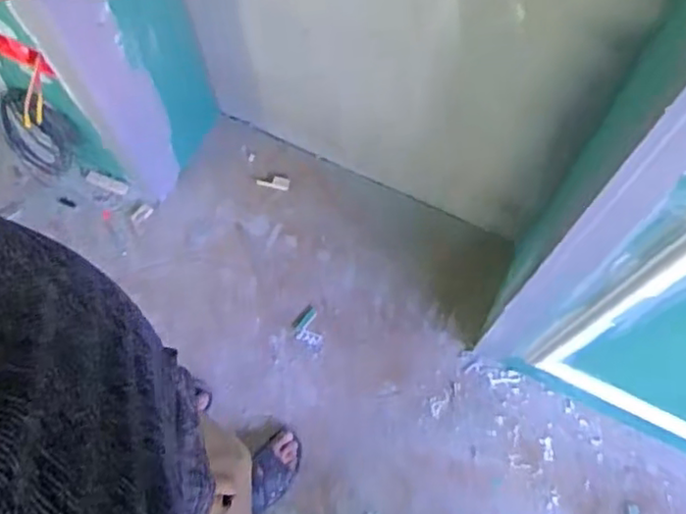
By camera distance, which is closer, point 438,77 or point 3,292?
point 3,292

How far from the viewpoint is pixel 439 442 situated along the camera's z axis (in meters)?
1.517

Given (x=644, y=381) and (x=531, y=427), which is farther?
(x=531, y=427)

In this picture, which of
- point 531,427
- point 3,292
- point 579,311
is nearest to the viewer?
point 3,292

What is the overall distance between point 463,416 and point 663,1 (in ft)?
3.171

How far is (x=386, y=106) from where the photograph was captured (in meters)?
1.548

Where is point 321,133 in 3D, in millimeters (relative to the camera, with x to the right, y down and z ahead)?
(-57, -333, 1698)

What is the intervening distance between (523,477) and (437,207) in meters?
0.662

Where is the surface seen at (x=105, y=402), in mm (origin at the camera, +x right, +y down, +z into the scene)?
(-126, 76, 348)

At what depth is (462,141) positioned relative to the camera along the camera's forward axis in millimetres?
1504

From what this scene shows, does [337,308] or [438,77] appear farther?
[337,308]

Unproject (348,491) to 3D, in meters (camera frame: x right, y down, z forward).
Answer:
(0.014, 0.519, 1.487)

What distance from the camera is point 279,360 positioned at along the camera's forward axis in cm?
161.7

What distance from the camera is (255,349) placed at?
5.355ft

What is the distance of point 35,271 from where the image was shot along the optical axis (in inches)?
15.10

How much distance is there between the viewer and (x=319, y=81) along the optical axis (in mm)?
1576

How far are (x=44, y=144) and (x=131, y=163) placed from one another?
22.8cm

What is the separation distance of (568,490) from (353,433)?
0.497m

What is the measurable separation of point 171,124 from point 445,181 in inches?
29.52

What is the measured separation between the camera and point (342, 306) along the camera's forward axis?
1636mm

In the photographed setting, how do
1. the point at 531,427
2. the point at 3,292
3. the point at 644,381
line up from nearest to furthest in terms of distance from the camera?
the point at 3,292, the point at 644,381, the point at 531,427

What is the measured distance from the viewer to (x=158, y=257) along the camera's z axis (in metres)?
1.706

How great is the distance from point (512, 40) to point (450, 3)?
0.145 m
